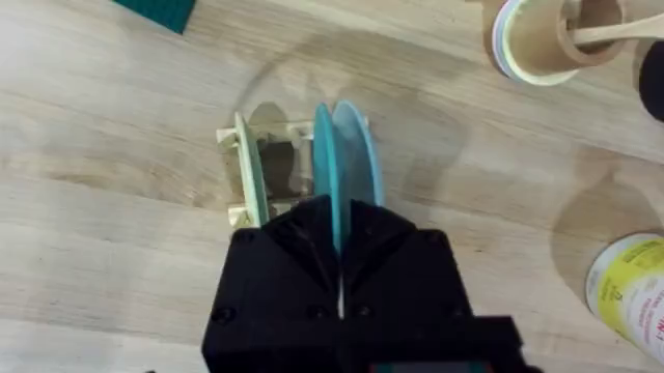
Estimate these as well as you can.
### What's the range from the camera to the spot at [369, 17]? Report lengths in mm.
317 millimeters

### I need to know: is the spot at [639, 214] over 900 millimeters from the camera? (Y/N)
N

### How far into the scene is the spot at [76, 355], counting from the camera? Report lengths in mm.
352 millimeters

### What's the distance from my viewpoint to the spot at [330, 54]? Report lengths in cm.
31.9 centimeters

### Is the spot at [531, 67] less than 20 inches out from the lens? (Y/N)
Y

